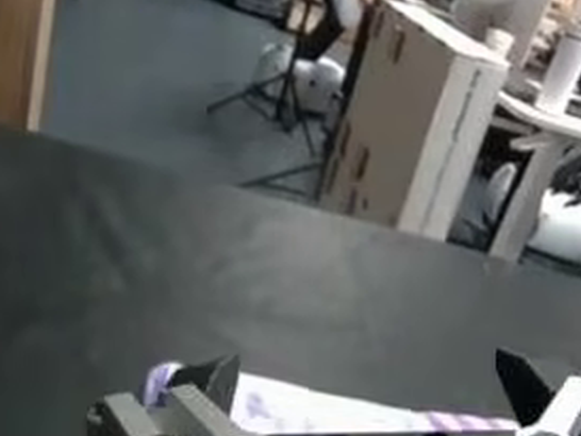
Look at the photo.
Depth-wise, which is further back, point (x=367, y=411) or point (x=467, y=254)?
Point (x=467, y=254).
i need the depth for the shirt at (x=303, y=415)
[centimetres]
Approximately 37.1 cm.
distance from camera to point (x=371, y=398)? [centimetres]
Approximately 40.7 cm.
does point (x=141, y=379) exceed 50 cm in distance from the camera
Nope.
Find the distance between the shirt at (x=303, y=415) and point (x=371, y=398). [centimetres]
Approximately 5.4 cm.
